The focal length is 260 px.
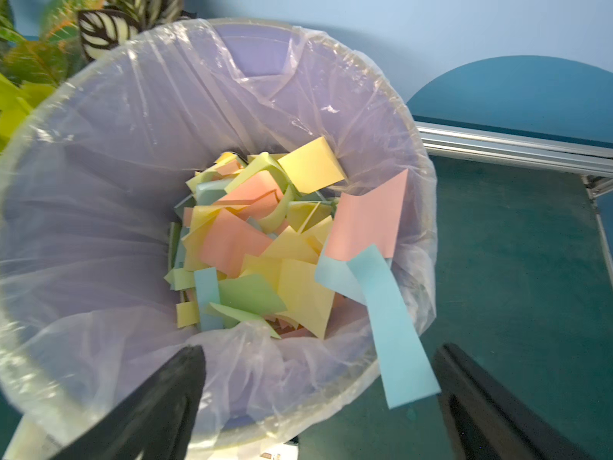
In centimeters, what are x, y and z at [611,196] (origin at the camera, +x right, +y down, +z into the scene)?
(55.8, -5.7, 45.3)

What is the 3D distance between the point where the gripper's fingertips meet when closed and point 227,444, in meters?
0.05

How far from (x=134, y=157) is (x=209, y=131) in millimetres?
71

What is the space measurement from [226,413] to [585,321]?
54.2cm

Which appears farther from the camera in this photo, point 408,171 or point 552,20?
point 552,20

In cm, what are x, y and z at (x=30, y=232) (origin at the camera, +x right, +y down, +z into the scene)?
(-15.4, 0.1, 14.8)

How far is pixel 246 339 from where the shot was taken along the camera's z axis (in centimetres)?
14.0

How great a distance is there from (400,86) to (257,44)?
267 millimetres

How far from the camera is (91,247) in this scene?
0.18 m

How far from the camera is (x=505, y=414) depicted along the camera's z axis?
0.210ft

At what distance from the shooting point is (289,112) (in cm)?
24.0

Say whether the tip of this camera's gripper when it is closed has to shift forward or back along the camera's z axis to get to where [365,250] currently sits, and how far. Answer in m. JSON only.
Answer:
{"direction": "forward", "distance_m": 0.056}

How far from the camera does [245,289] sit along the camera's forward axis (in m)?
0.24

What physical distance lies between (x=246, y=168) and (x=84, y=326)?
7.17 inches

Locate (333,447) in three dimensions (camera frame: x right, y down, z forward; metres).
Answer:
(0.036, 0.261, 0.343)

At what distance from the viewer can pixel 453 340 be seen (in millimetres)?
381

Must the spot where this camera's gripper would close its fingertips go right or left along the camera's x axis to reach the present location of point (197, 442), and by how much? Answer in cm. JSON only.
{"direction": "left", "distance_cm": 4.7}

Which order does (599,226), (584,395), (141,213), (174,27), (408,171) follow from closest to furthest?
(408,171), (174,27), (141,213), (584,395), (599,226)

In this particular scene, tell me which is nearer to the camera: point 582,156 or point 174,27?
point 174,27

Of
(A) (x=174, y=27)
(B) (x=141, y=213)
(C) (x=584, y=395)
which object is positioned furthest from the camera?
(C) (x=584, y=395)

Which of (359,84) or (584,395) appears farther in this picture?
(584,395)

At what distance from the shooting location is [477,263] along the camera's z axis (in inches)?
16.35

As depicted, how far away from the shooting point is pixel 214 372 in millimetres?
127

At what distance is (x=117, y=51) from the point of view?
17.7 centimetres

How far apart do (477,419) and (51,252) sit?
0.710 ft

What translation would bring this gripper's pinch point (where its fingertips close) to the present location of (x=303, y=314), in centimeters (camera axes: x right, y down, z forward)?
(-0.6, 2.0, 12.8)

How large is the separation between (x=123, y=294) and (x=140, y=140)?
115mm
